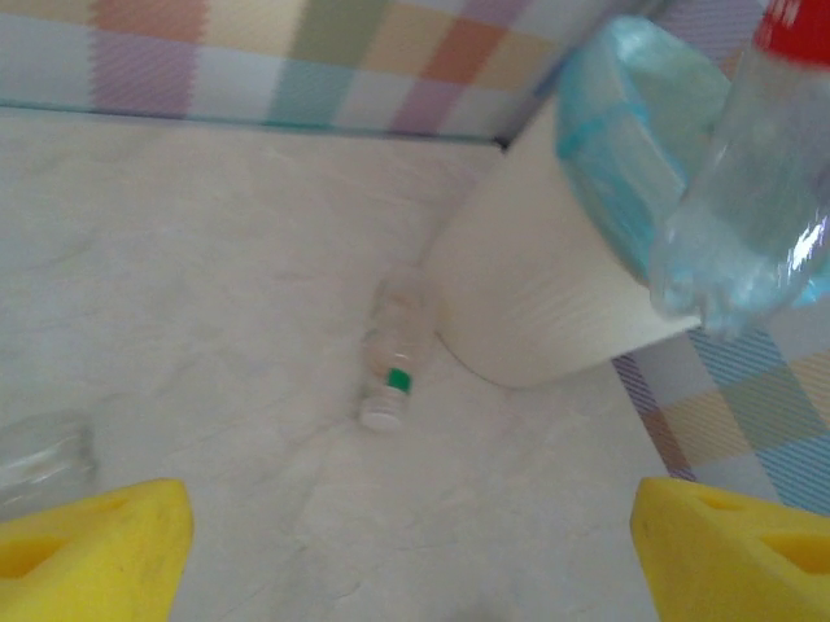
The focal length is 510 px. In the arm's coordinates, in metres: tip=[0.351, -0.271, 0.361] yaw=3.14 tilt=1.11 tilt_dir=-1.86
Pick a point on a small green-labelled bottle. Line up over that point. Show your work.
Small green-labelled bottle: at (389, 369)
Where the gripper would land: (158, 606)
Offset right in the picture ≈ 0.143 m
Offset up in the picture ≈ 0.186 m
Picture right, in the arm's axes = (cos(yaw), sin(yaw)) = (cos(3.14), sin(3.14)) = (-1.000, 0.002)
Picture up, in the arm's axes = (-sin(yaw), cos(yaw)) = (-0.002, -1.000)
Move = offset right × picture right + offset up × picture up = 0.143 × (-1.000, 0.002) + 0.186 × (-0.002, -1.000) = (-0.143, -0.186) m
Target = tip + move = (0.351, -0.271) + (-0.143, -0.186) = (0.208, -0.457) m
Distance to move = √((-0.143)² + (-0.186)²) = 0.235 m
Lined up already (within 0.02 m)? 0.235 ≥ 0.02, so no
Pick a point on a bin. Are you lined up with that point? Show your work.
Bin: at (545, 298)
Where the gripper would land: (158, 606)
Offset right in the picture ≈ 0.236 m
Offset up in the picture ≈ 0.229 m
Picture right, in the arm's axes = (cos(yaw), sin(yaw)) = (cos(3.14), sin(3.14)) = (-1.000, 0.002)
Picture up, in the arm's axes = (-sin(yaw), cos(yaw)) = (-0.002, -1.000)
Move = offset right × picture right + offset up × picture up = 0.236 × (-1.000, 0.002) + 0.229 × (-0.002, -1.000) = (-0.236, -0.229) m
Target = tip + move = (0.351, -0.271) + (-0.236, -0.229) = (0.115, -0.500) m
Distance to move = √((-0.236)² + (-0.229)²) = 0.329 m
Lined up (within 0.02 m)? 0.329 ≥ 0.02, so no
